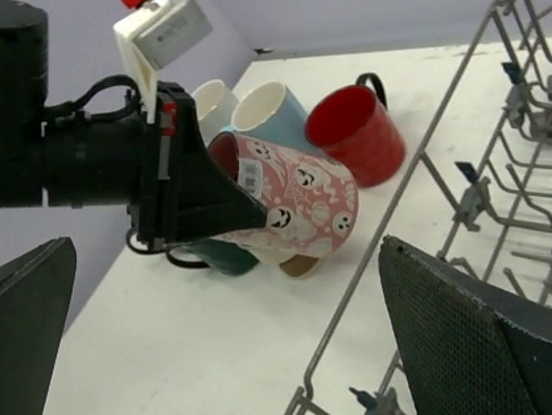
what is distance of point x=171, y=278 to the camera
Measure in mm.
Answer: 725
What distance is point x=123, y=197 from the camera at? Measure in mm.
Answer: 310
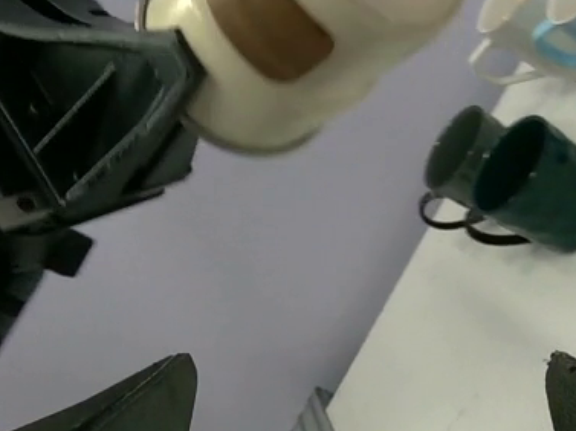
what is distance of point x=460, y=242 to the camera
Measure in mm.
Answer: 656
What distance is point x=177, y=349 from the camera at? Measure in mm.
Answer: 788
